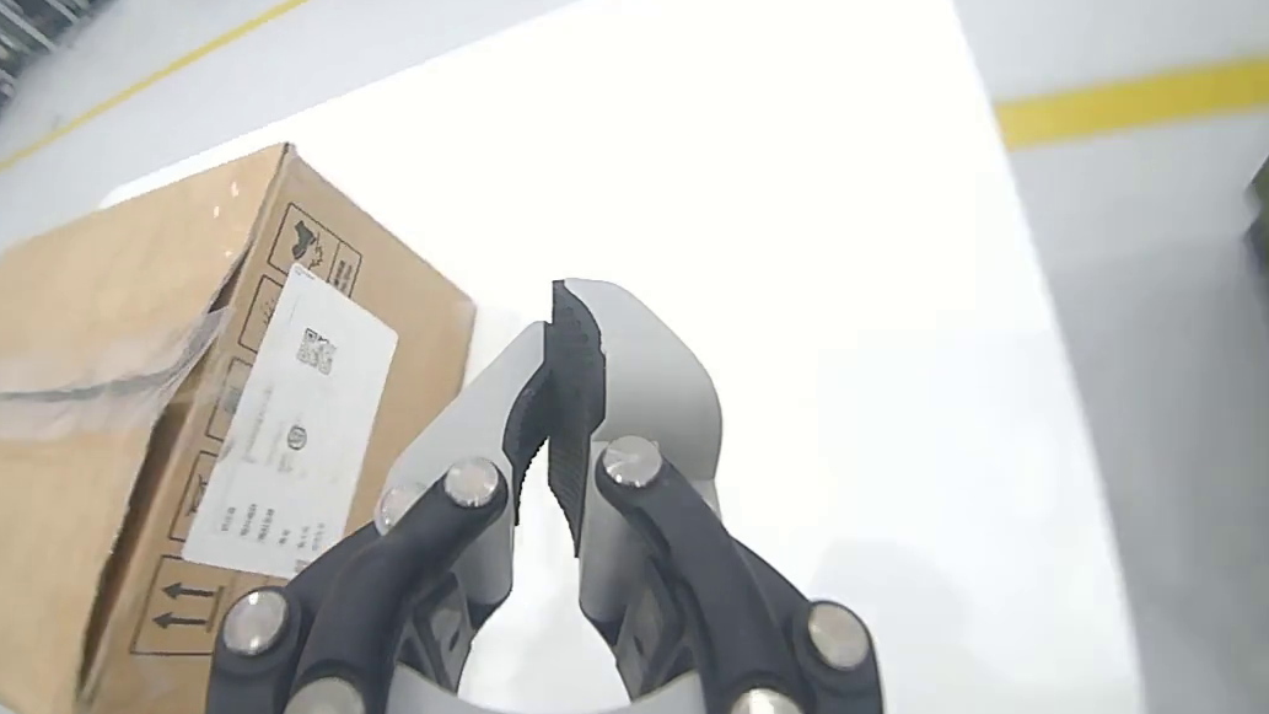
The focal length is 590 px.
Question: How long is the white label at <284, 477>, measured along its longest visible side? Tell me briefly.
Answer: Roughly 12.5 cm.

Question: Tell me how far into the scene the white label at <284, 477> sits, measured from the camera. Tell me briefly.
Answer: 24.9 cm or so.

